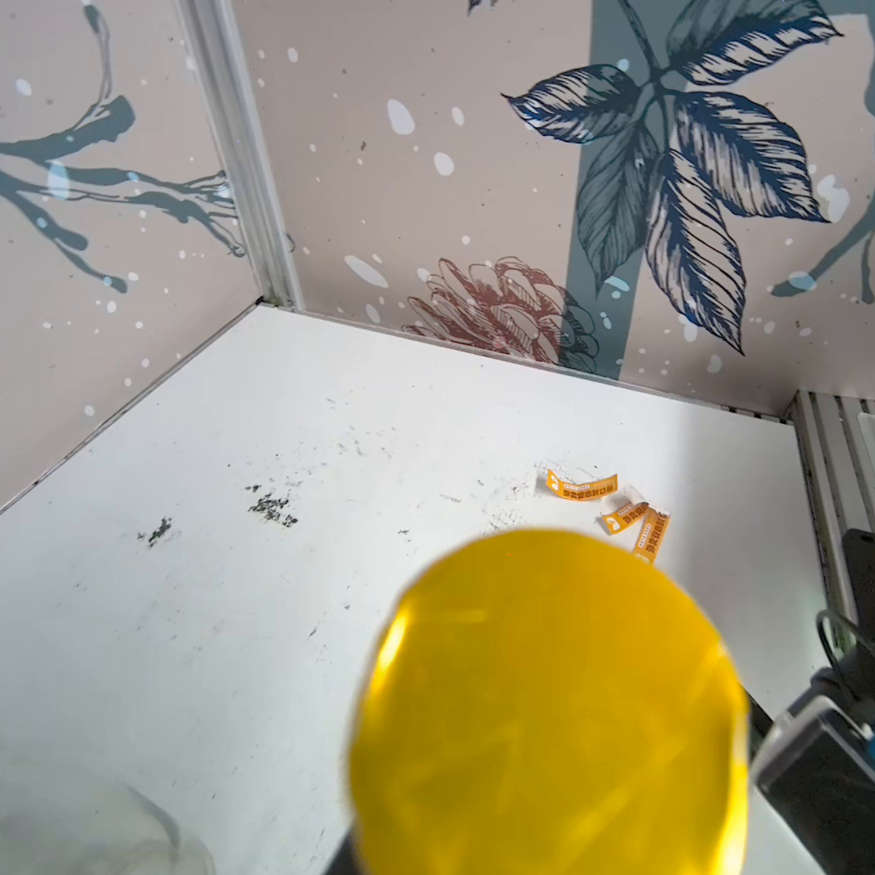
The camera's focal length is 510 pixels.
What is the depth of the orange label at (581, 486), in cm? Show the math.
Real size ~ 6.7 cm
Opposite edges: (547, 483), (616, 489)
Size in pixels = sqrt((616 - 547)**2 + (489 - 483)**2) = 69 px
Distance from the camera = focal length * real size / size in pixels = 510 * 6.7 / 69 = 49.5 cm
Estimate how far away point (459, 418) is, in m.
0.57
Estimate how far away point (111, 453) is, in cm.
50.8
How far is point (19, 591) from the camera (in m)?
0.40
